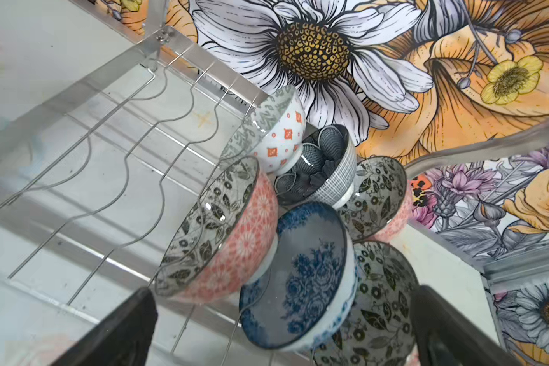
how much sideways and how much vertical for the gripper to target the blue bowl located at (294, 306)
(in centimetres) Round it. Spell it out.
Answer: right one centimetre; down fourteen centimetres
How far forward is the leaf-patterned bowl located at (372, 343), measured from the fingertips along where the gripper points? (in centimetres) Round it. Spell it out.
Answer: eight centimetres
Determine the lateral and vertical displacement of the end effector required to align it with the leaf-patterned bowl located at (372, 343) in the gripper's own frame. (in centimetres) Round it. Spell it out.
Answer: right nine centimetres; down eighteen centimetres
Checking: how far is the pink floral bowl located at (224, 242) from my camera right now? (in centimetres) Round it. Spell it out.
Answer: sixteen centimetres
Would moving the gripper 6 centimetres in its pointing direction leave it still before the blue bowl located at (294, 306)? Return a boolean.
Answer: true
